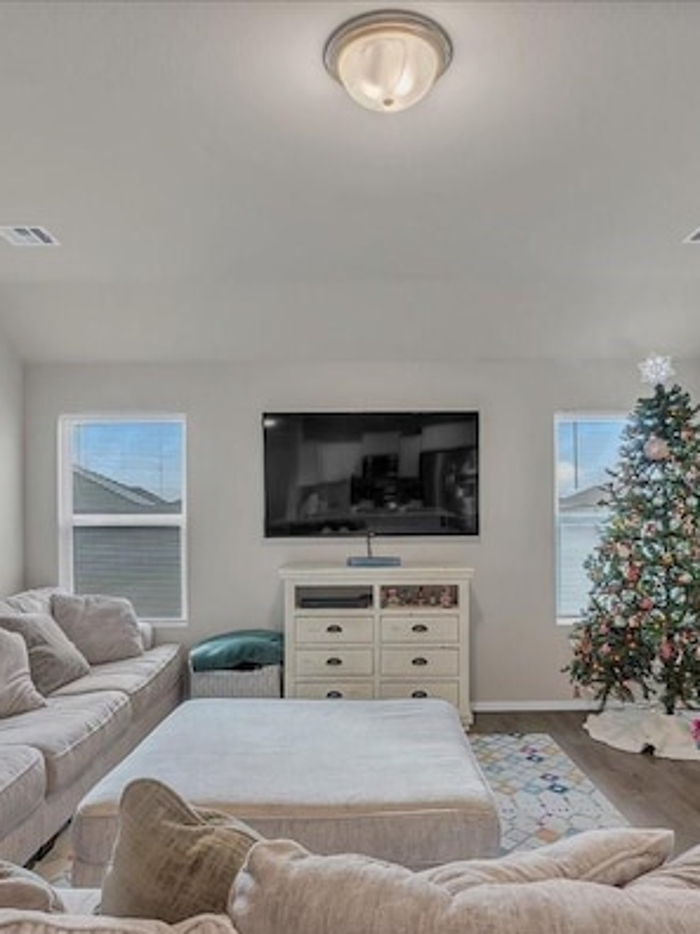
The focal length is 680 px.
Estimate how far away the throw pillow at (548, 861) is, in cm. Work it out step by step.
Opposite edges: (424, 871), (667, 861)
Real span ≈ 33.6 cm
Span in the image = sqrt((667 - 424)^2 + (871 - 861)^2) = 243 px
Depth = focal length * real span / span in the image = 680 * 33.6 / 243 = 94.0 cm
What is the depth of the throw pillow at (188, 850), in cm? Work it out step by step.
Opposite edges: (119, 808), (261, 839)
Real span ≈ 19.5 cm
Span in the image = sqrt((261 - 119)^2 + (839 - 808)^2) = 145 px
Depth = focal length * real span / span in the image = 680 * 19.5 / 145 = 91.4 cm
